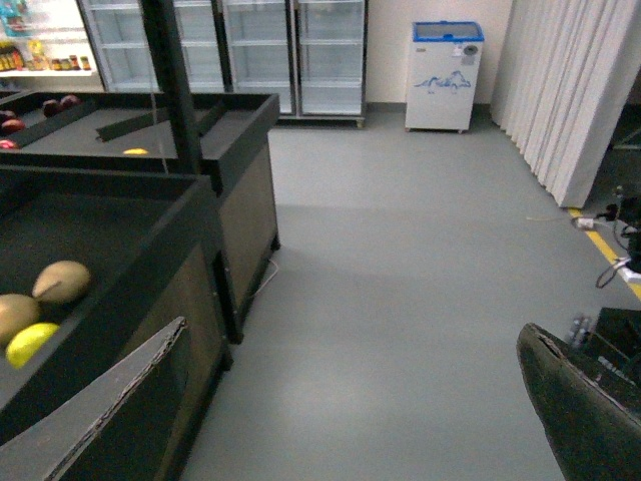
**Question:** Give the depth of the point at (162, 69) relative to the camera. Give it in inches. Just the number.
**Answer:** 34.4

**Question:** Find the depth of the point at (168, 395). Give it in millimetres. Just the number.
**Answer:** 87

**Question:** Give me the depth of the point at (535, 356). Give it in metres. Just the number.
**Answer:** 0.092

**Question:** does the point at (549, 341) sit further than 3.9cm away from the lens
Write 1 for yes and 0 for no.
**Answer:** 1

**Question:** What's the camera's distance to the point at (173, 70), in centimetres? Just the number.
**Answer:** 87.7

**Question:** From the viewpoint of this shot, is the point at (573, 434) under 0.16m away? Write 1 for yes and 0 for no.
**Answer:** 1

